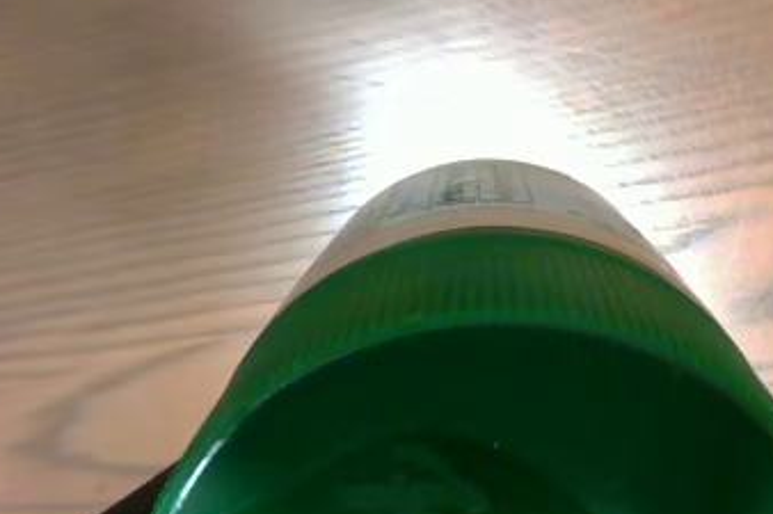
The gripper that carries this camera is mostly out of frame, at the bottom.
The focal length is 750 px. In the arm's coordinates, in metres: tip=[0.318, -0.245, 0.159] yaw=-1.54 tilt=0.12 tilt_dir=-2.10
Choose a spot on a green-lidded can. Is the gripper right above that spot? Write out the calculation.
Green-lidded can: pixel (499, 460)
Going straight down, the gripper lands at: (429, 78)
Error right in the picture ~ 0.000 m
Error up in the picture ~ 0.027 m (as if seen from straight overhead; perspective puts the point's pixel below the landing spot)
Picture right, in the arm's axes = (cos(yaw), sin(yaw)) = (cos(-1.54), sin(-1.54)) = (0.031, -1.000)
Picture up, in the arm's axes = (-sin(yaw), cos(yaw)) = (1.000, 0.031)
Move = error right * picture right + error up * picture up = 0.000 * (0.031, -1.000) + 0.027 * (1.000, 0.031) = (0.027, 0.001) m
Goal = tip + move = (0.318, -0.245) + (0.027, 0.001) = (0.345, -0.244) m
Distance to move = sqrt(0.027**2 + 0.001**2) = 0.027 m
Lined up (within 0.02 m)? 0.027 >= 0.02, so no
